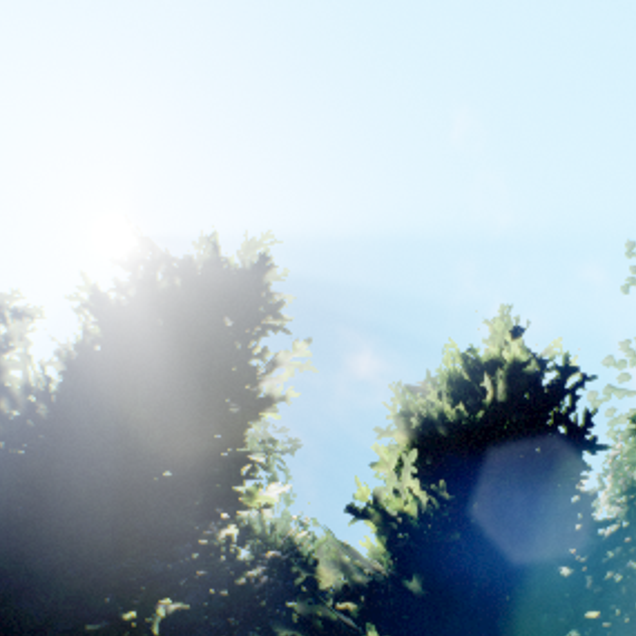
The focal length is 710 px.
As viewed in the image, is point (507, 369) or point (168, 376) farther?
point (168, 376)

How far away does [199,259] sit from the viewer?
1326 centimetres

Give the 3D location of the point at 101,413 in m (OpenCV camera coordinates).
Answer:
(-2.72, 1.28, 9.68)

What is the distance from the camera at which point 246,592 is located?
26.9m

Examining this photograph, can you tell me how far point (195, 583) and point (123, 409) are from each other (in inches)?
98.7

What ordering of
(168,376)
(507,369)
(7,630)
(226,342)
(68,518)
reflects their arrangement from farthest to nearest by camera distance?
1. (226,342)
2. (168,376)
3. (507,369)
4. (68,518)
5. (7,630)

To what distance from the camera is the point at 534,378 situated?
10.3 metres

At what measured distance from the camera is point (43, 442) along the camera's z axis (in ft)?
31.5

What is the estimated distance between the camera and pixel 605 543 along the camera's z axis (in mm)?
7959

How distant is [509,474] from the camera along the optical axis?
7.32 m

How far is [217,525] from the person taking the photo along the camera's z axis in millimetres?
11788

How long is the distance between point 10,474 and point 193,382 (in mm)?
3343

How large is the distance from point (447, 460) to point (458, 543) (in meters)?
1.44

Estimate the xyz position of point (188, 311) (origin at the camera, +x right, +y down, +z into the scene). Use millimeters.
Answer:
(-1896, -40, 11492)

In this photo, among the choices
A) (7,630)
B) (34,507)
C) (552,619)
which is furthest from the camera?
(34,507)

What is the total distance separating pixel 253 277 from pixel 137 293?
2.49 m

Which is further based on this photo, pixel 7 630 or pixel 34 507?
pixel 34 507

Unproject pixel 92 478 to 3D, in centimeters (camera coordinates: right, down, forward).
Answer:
(-282, 208, 950)

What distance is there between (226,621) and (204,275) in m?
19.1

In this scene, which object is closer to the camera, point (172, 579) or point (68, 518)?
point (68, 518)

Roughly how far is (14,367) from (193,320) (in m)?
2.55

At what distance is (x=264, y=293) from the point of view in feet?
47.5

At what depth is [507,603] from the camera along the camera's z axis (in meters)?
7.23
